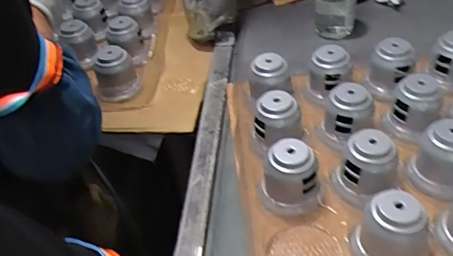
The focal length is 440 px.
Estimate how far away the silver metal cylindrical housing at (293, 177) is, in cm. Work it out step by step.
Edge pixels: (289, 138), (289, 216)
Actual size ≈ 10.4 cm
Apparent size = 216 - 138 = 78 px
Depth = focal length × actual size / apparent size = 440 × 10.4 / 78 = 58.7 cm
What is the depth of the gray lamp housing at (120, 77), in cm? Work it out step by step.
Edge pixels: (116, 45), (116, 102)
Actual size ≈ 10.5 cm
Apparent size = 102 - 45 = 57 px
Depth = focal length × actual size / apparent size = 440 × 10.5 / 57 = 81.1 cm
